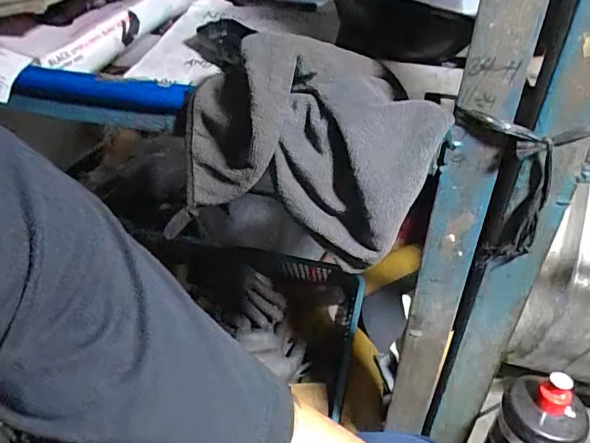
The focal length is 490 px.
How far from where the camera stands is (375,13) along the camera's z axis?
1.689 ft

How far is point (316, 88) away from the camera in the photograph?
401 mm

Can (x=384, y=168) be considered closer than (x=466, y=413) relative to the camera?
Yes

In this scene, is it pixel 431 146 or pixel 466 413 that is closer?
pixel 431 146

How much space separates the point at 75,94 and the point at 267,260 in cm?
49.5

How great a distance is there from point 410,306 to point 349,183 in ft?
0.596

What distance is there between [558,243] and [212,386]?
0.566m

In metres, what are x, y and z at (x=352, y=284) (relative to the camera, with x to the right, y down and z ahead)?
(0.101, 0.111, 0.847)

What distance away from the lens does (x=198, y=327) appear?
0.258m

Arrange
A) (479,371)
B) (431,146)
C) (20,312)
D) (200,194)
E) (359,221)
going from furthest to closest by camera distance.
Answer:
(479,371), (200,194), (359,221), (431,146), (20,312)

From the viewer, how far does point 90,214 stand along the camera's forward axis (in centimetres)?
23.3

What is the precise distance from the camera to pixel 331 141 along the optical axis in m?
0.381

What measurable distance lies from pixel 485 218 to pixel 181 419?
12.27 inches

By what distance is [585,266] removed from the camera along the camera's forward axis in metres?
0.654

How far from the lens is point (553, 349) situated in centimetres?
70.1

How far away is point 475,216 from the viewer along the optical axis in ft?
1.405

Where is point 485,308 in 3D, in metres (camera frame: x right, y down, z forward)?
(0.186, 0.085, 0.475)

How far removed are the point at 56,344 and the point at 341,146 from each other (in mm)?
243

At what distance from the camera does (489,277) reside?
452 millimetres

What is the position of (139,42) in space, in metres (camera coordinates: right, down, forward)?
(-0.204, -0.235, 0.638)

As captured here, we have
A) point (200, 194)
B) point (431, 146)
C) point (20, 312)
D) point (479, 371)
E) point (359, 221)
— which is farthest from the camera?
point (479, 371)

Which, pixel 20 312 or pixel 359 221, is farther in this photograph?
pixel 359 221

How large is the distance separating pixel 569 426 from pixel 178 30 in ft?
2.014
